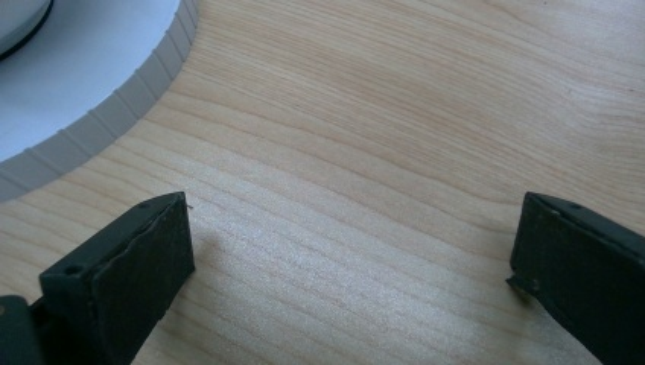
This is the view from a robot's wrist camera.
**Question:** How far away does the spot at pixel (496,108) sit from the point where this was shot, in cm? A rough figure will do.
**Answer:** 12 centimetres

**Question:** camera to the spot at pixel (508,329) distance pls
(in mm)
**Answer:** 88 millimetres

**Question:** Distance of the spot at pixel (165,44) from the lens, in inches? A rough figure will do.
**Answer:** 5 inches

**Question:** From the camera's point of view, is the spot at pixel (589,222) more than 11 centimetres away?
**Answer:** no

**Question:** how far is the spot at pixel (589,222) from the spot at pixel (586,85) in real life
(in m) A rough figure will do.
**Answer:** 0.09 metres

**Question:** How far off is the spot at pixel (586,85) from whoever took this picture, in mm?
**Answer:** 125 millimetres

